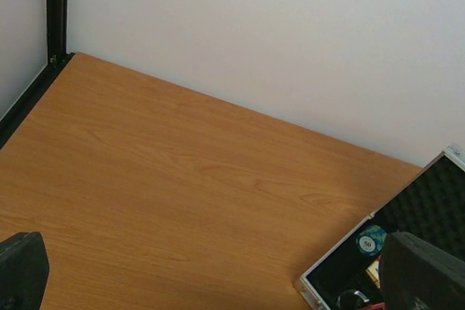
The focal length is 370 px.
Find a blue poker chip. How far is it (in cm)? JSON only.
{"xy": [370, 238], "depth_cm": 62.1}
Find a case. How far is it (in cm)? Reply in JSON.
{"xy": [455, 205], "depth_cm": 51.7}
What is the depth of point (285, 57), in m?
0.72
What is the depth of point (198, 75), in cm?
77.3
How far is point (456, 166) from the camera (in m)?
0.49
